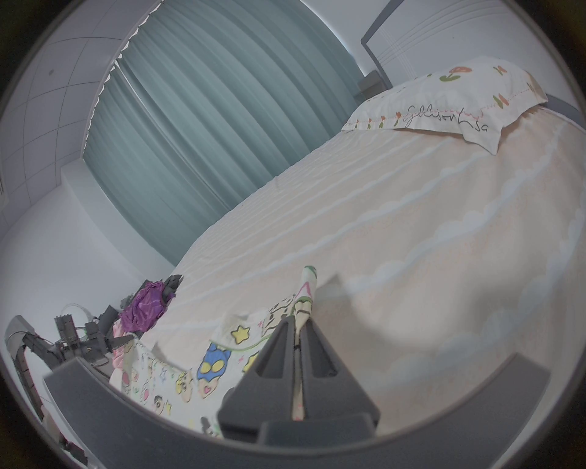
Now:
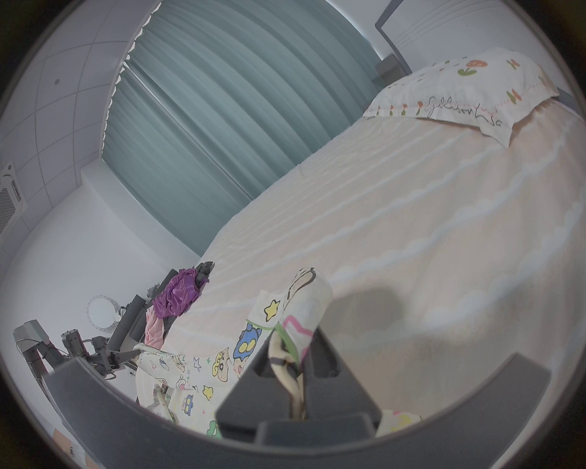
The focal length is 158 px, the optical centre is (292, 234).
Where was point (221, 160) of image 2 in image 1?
[199, 168]
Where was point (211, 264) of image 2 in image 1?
[180, 277]
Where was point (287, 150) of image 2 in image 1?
[267, 163]
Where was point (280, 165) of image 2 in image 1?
[259, 177]
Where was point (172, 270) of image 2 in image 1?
[146, 281]
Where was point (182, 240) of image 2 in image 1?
[158, 250]
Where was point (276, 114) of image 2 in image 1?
[258, 125]
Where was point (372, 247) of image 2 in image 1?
[335, 269]
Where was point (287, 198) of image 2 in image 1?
[259, 211]
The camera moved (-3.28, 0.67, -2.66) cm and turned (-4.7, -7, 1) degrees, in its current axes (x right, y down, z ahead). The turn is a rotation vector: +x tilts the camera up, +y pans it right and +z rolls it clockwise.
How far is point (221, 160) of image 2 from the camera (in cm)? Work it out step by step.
Match in image 1: (199, 168)
Lens distortion: too large to triangulate
Depth by eye ≈ 135.7 cm
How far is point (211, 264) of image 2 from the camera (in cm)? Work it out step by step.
Match in image 1: (180, 277)
Lens distortion: too large to triangulate
Depth by eye ≈ 68.1 cm
